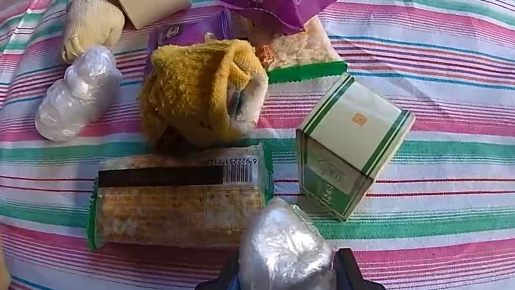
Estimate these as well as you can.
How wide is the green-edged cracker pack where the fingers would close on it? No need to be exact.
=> I'd put it at 0.05 metres.
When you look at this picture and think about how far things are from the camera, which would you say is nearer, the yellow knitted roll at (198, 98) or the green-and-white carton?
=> the green-and-white carton
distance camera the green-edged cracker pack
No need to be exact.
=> The green-edged cracker pack sits about 0.14 metres away.
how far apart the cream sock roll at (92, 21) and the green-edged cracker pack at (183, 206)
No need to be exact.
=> Straight line: 0.15 metres.
